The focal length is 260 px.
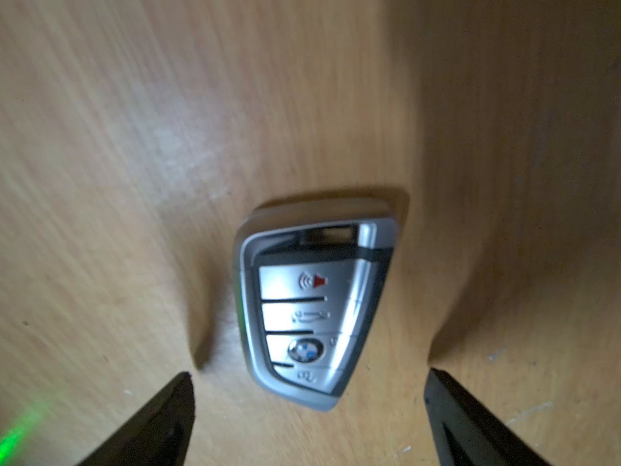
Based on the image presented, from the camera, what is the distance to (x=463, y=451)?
3.03 inches

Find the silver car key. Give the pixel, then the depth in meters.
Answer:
(314,306), 0.074 meters

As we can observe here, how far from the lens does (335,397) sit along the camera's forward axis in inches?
3.72

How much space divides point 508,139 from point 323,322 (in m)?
0.067

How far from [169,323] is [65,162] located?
54 millimetres

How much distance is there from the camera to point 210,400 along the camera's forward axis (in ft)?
0.359

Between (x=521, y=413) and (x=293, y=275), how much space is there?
13.5 cm

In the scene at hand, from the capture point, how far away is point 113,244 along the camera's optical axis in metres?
0.075

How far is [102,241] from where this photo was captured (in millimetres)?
75

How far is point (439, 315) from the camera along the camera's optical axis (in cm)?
9.3

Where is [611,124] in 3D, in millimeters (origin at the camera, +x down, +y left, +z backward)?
(-26, -76, -67)

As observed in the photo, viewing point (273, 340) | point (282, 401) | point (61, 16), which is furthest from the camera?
point (282, 401)

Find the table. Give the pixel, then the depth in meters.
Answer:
(86, 202), 0.070 meters

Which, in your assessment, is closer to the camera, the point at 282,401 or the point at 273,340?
the point at 273,340

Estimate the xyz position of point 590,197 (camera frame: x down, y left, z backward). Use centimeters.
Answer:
(-1.0, -8.0, -7.5)

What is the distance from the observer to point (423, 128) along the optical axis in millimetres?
65

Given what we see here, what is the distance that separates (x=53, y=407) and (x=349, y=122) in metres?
0.158

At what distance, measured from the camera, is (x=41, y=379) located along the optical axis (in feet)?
0.328
